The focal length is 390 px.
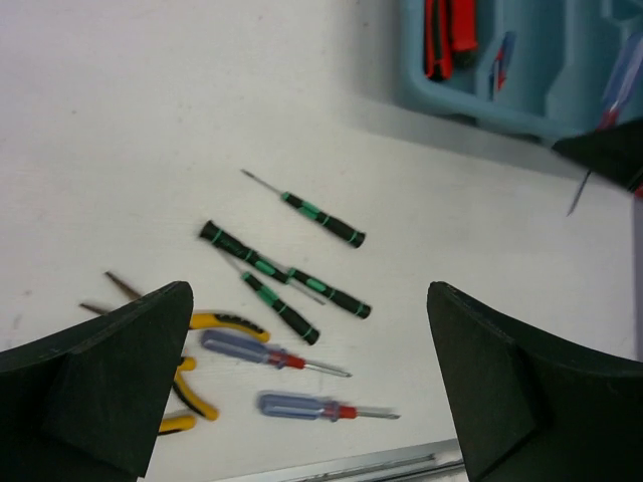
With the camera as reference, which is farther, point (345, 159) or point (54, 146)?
point (345, 159)

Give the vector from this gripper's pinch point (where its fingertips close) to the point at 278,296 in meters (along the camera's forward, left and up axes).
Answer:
(0.240, 0.039, -0.033)

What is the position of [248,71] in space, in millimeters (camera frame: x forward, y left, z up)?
(389, 75, 174)

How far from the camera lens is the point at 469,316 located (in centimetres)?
10.8

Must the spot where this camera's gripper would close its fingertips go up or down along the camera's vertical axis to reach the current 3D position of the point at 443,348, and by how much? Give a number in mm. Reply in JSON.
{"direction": "down", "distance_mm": 18}

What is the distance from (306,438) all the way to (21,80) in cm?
40.5

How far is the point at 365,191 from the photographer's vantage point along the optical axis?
1.440 feet

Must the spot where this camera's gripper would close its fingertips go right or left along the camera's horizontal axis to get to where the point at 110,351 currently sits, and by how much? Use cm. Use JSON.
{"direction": "left", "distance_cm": 4.6}

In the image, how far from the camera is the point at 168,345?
12.8cm

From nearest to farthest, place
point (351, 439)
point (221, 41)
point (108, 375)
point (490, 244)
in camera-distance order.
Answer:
point (108, 375) < point (221, 41) < point (351, 439) < point (490, 244)

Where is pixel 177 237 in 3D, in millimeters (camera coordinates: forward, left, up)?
(353, 132, 8)

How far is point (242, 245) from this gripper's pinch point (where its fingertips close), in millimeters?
228

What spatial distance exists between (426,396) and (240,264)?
10.65 inches

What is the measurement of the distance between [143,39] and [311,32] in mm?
172

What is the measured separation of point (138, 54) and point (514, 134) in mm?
478

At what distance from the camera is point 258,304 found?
381mm

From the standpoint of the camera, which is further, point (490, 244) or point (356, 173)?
point (490, 244)

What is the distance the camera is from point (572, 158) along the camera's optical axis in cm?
35.3

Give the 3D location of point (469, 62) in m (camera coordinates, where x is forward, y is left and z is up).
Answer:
(0.462, -0.173, 0.219)

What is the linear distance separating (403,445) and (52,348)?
0.442 meters

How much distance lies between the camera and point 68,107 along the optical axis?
32.2 cm

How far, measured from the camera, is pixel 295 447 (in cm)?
39.0

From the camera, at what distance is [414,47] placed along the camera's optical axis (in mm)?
367

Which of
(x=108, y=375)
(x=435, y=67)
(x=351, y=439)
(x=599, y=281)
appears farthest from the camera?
(x=599, y=281)

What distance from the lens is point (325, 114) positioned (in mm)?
422

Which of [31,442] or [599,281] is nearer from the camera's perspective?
[31,442]

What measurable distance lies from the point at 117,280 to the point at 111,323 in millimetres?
256
